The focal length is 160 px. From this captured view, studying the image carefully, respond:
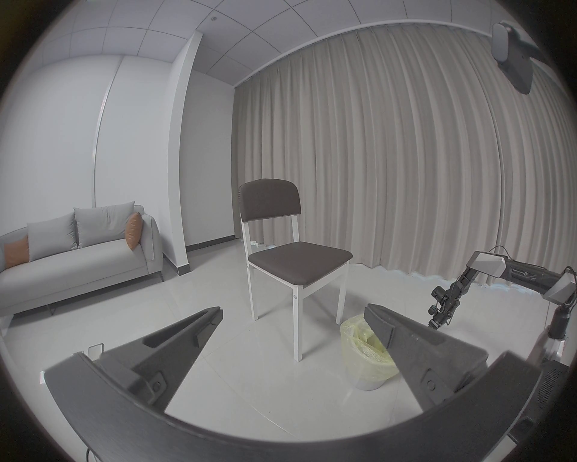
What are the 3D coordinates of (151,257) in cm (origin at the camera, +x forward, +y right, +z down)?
(107.1, -120.1, 21.7)

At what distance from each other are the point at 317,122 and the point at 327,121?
0.12 m

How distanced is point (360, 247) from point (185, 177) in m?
2.44

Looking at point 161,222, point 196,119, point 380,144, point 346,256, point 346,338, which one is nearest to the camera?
point 346,338

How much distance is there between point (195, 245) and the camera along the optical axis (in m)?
2.14

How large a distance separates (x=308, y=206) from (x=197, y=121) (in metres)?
2.13

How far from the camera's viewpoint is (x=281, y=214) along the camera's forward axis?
2.802 feet

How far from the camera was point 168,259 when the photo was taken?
59.83 inches

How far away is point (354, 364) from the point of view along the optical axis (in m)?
0.40

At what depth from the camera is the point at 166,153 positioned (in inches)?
44.83

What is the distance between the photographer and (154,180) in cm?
138.4

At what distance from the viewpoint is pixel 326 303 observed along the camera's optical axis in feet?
3.30

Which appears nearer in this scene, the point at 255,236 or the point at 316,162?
the point at 316,162

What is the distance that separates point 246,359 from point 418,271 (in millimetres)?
1617

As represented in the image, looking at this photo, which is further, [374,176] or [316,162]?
[316,162]

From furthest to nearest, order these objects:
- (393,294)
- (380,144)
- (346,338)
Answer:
(380,144), (393,294), (346,338)

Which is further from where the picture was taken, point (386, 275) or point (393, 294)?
point (386, 275)

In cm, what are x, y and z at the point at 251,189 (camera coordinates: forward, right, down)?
(72.3, -17.9, -20.5)

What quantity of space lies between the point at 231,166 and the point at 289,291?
2.29 meters

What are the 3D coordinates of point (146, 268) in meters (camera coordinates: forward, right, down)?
(1.053, -1.251, 0.319)

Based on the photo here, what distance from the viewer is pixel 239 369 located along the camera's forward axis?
528 millimetres

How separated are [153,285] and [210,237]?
1284 millimetres

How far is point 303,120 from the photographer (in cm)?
161.1
